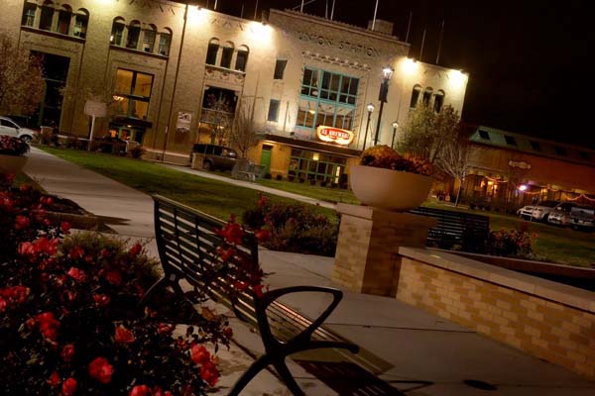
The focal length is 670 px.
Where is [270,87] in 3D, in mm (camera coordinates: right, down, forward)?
(-2383, -9664, 58906)

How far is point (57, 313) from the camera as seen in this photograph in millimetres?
2773

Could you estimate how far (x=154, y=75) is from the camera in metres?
56.4

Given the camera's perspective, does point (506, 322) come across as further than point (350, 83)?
No

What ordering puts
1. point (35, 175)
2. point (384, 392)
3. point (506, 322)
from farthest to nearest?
point (35, 175) > point (506, 322) > point (384, 392)

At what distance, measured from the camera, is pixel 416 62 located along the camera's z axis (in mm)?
63250

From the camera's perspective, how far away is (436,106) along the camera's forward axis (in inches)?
2576

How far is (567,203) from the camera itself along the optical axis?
4478 centimetres

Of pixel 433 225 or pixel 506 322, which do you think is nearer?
pixel 506 322

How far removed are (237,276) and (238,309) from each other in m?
1.39

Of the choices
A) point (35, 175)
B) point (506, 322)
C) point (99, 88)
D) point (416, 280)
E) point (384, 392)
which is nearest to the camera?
point (384, 392)

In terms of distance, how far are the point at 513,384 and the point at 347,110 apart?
5730 centimetres

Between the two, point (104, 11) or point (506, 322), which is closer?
point (506, 322)

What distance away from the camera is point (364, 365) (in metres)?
5.43

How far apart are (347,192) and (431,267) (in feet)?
130

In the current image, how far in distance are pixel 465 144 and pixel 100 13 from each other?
3431 cm

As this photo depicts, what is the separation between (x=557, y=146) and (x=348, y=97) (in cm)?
2636

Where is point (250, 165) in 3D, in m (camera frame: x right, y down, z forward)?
(-2.80, -1.92, 40.09)

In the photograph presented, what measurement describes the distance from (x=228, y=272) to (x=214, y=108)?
54.7 meters

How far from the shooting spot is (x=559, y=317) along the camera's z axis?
6.37 meters

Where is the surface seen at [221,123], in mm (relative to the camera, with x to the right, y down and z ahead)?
(-6367, -6283, 56562)

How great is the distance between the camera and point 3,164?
1179cm

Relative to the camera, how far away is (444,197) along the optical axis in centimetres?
6297
